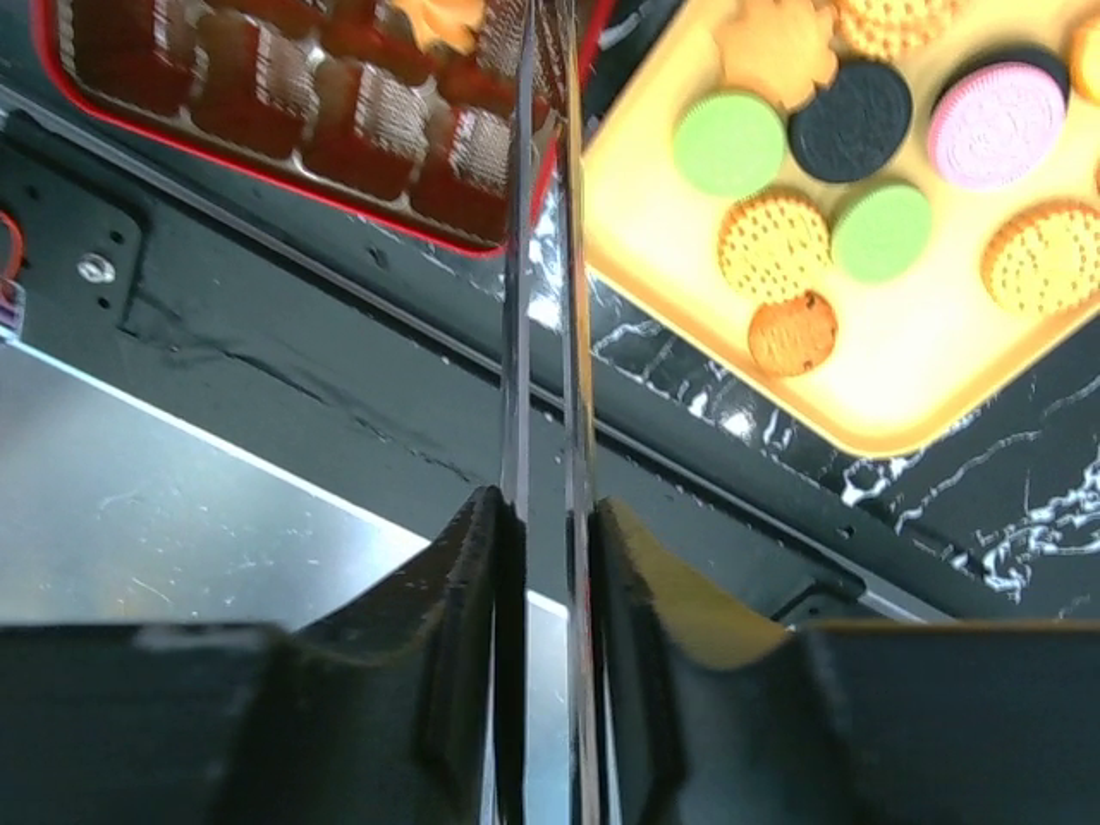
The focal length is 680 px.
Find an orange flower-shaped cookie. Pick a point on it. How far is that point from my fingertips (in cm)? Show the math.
Where the fingertips would meet: at (548, 507), depth: about 14.9 cm
Orange flower-shaped cookie: at (777, 52), depth: about 24.5 cm
Ahead = object depth - fingertip depth = 24.5 - 14.9 = 9.6 cm
Right of the fingertips: about 8.3 cm
Down from the fingertips: about -15.4 cm
Straight-line distance = sqrt(ahead^2 + right^2 + down^2) = sqrt(9.6^2 + 8.3^2 + (-15.4)^2) = 20.0 cm
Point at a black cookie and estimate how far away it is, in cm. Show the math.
Location: (846, 136)
Edge pixels: (820, 91), (889, 159)
Size in pixels = sqrt((889 - 820)^2 + (159 - 91)^2) = 97 px
Actual size: about 3.9 cm
Distance from the camera = focal length * actual size / size in pixels = 680 * 3.9 / 97 = 27.3 cm
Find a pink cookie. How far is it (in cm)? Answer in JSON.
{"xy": [999, 121], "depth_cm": 24.9}
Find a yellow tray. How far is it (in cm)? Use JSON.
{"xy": [925, 348], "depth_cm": 31.7}
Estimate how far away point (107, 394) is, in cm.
37.9
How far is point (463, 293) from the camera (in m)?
0.344
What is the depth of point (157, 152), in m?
0.315
